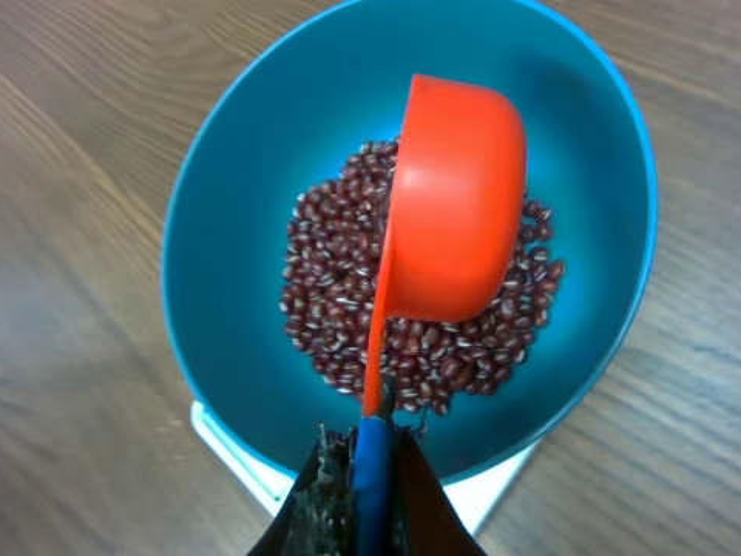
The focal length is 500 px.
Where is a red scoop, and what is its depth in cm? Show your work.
Position in the image: (456, 201)
Endpoints: (382, 243), (507, 264)
Size in pixels = sqrt((507 - 382)^2 + (264 - 243)^2) = 127 px
Physical size ≈ 2.9 cm
Distance from the camera = focal length * physical size / size in pixels = 500 * 2.9 / 127 = 11.4 cm
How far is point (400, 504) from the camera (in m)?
0.07
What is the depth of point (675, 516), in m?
0.20
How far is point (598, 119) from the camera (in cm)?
15.5
